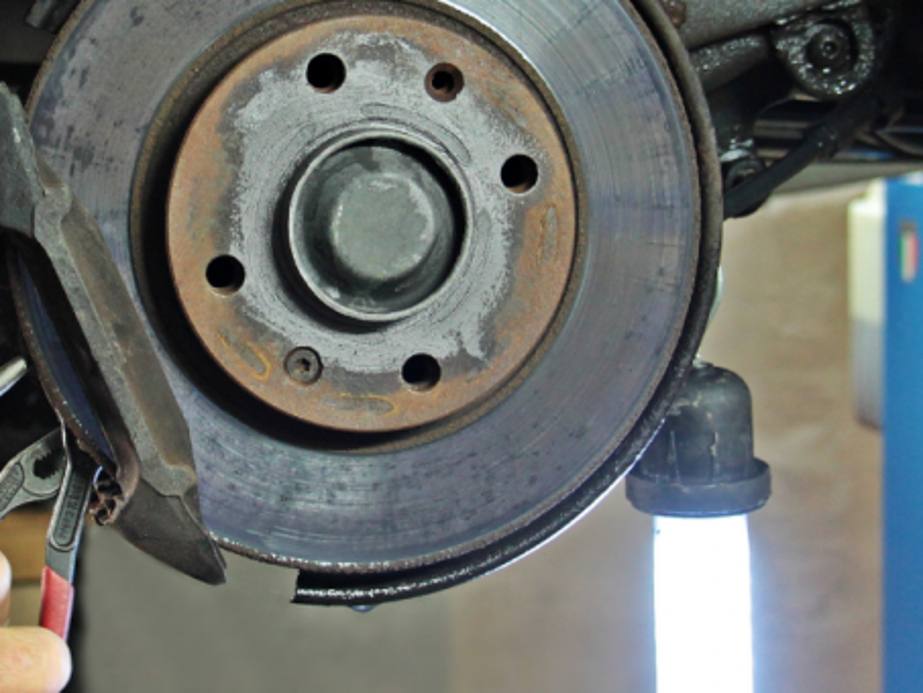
For this image, determine the depth of the surface at column 813, row 17. (Unit: metres) Round it. Return JSON. -> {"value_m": 0.61}
camera to the wheel hub center cap at column 373, row 229 distance pls
(Unit: metres) Round it. Return JSON. -> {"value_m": 0.51}
In terms of distance from the camera, does the brake rotor hub at column 371, row 223 exceed the black rubber lamp cap at column 703, row 453? Return JSON. -> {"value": false}
